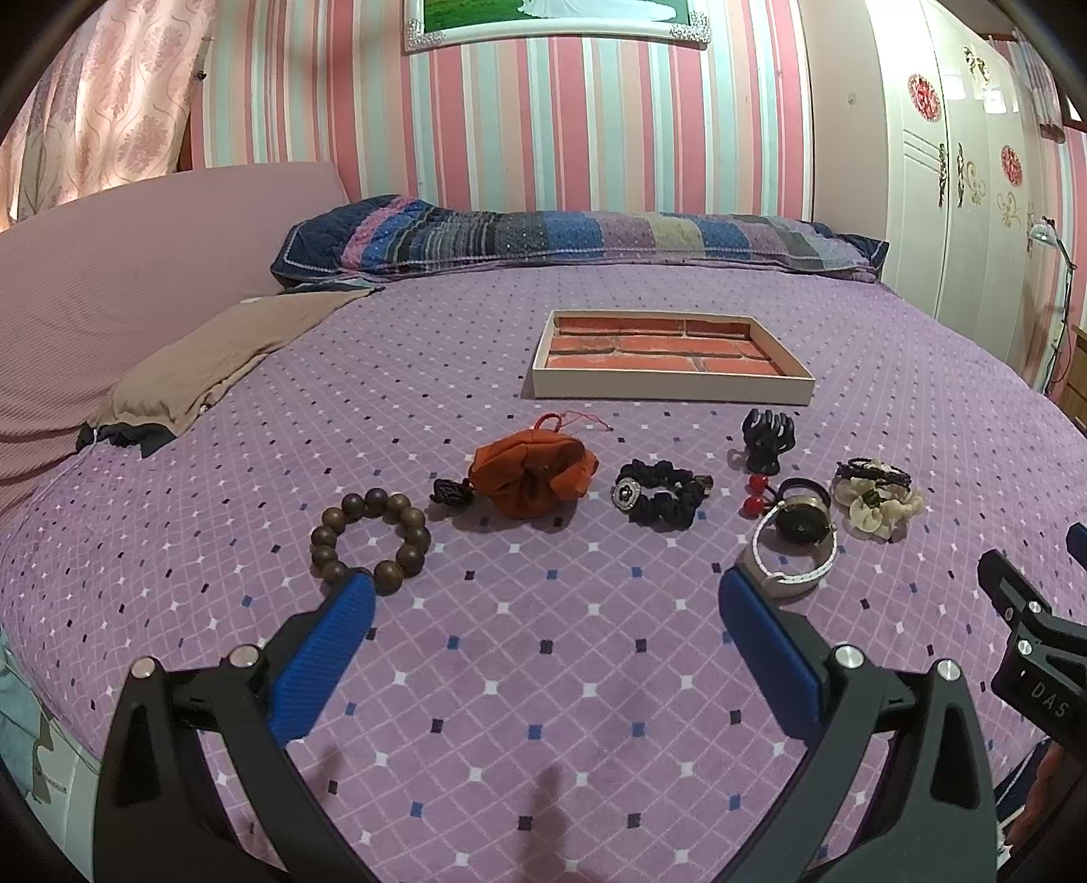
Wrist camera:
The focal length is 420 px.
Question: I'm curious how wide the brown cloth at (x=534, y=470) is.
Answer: Approximately 0.079 metres.

